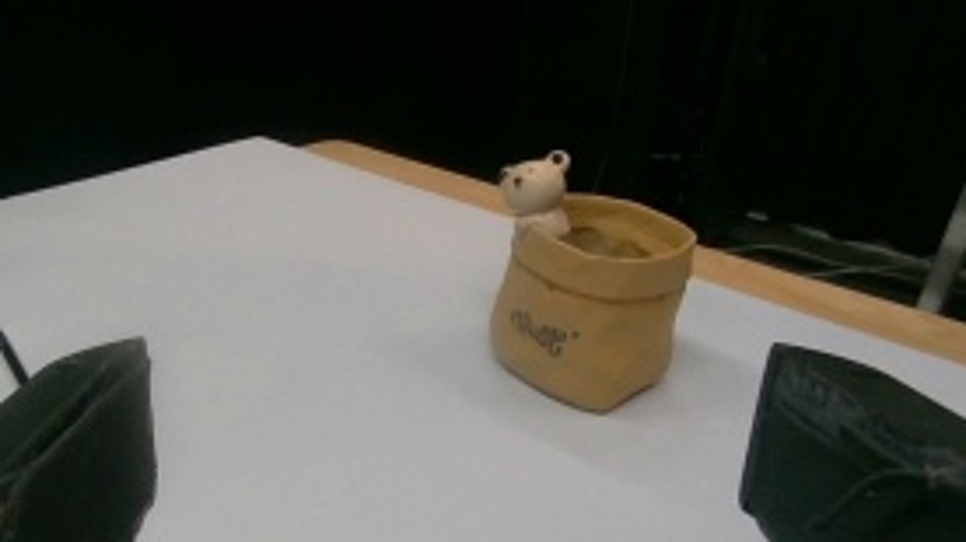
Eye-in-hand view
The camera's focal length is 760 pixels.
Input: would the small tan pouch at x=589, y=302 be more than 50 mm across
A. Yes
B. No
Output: A
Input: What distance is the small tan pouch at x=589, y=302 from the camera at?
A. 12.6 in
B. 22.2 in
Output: A
